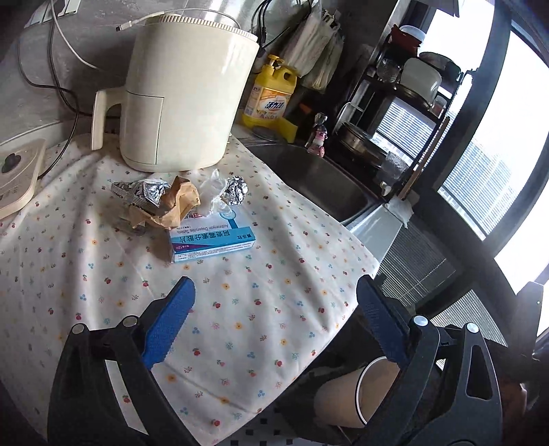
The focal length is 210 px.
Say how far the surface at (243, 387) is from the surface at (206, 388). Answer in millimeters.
approx. 34mm
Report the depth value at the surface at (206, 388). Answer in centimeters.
approx. 13.5cm
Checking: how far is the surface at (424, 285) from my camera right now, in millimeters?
approx. 762mm
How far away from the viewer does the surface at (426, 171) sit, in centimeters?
approx. 63.9cm
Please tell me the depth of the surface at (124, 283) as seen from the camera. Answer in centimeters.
approx. 17.2cm
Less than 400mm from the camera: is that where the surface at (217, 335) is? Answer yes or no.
yes
